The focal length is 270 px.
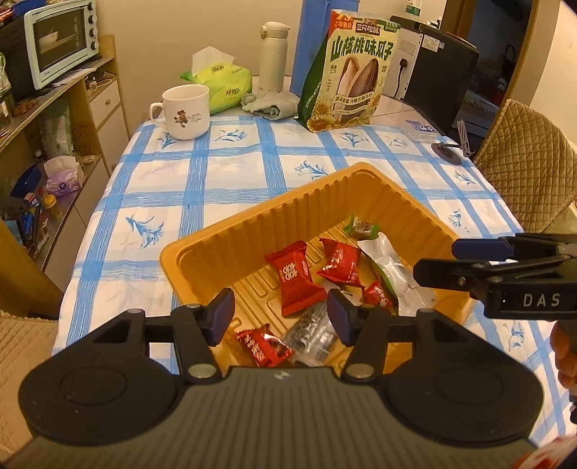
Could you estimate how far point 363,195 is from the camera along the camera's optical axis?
0.331 m

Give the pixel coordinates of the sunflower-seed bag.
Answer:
(348, 72)

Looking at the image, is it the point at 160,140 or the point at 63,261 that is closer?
the point at 160,140

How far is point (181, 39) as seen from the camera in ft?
2.876

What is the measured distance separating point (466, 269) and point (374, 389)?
0.383ft

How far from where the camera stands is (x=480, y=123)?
105.07 inches

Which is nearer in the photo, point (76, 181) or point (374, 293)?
point (374, 293)

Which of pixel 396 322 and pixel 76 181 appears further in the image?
pixel 76 181

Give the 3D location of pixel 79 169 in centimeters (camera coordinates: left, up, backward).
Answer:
(72.6, 21.1, -75.0)

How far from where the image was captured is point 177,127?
41.3 centimetres

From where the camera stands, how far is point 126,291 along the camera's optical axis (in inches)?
9.59

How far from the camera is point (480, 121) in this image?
2.659 metres

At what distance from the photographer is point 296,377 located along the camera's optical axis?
5.8 cm

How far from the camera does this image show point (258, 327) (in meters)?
0.241

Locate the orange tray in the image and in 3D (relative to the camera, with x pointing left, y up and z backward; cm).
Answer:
[202, 245], at (6.8, -1.5, -22.6)

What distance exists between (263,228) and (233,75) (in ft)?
1.354

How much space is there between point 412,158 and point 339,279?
1.203 ft

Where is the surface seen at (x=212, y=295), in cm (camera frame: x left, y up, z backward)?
(6.7, -6.6, -25.4)

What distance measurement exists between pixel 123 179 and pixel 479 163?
112.3 cm
